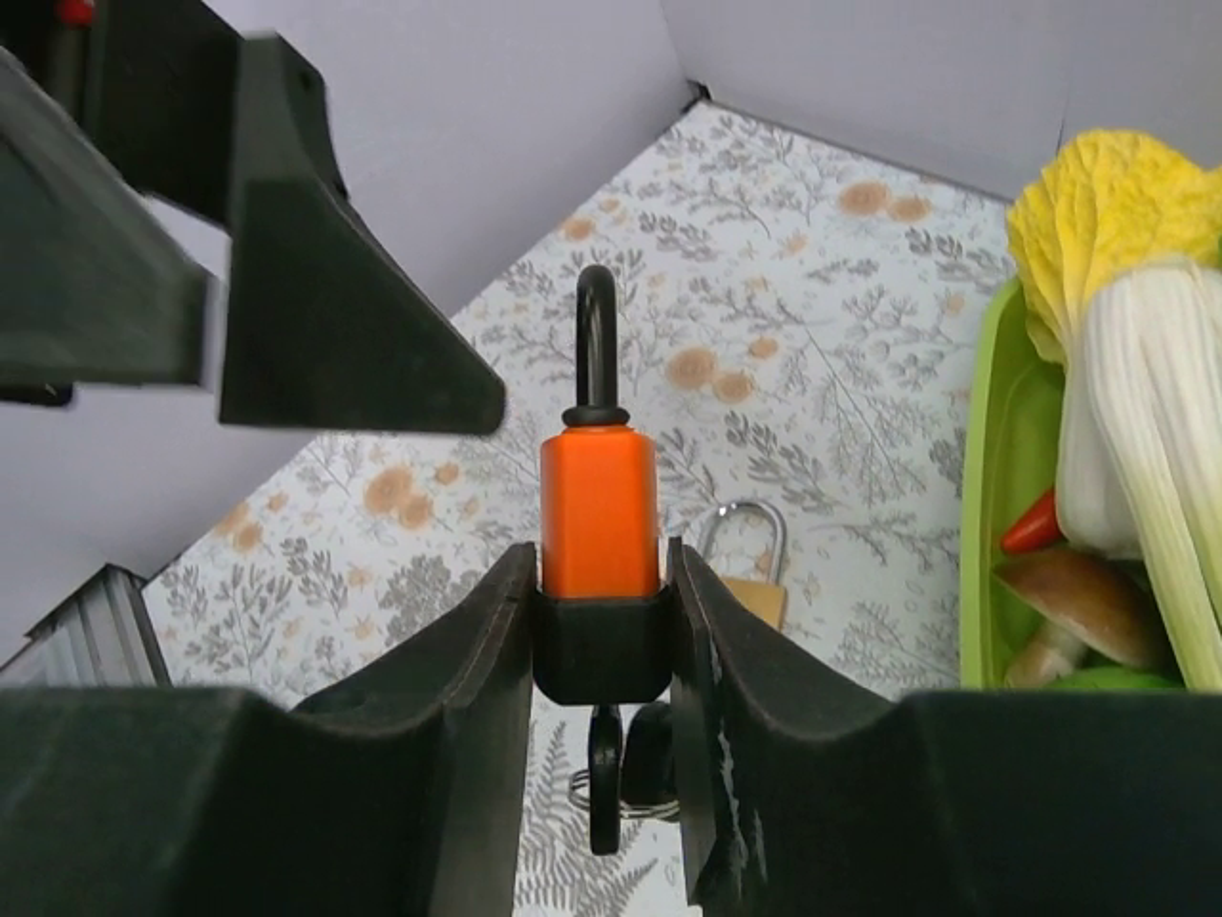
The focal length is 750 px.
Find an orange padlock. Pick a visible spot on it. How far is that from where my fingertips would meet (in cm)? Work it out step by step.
Where the fingertips would meet: pixel (604, 563), depth ≈ 14.9 cm
Orange padlock: pixel (600, 467), depth ≈ 11.5 cm
Ahead = object depth - fingertip depth = 11.5 - 14.9 = -3.4 cm
Right of the fingertips ≈ 0.0 cm
Down from the fingertips ≈ -1.9 cm
Distance = √(ahead² + right² + down²) = √((-3.4)² + 0.0² + (-1.9)²) = 3.9 cm
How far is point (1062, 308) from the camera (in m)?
0.362
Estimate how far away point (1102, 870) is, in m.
0.030
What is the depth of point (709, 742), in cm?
8.1
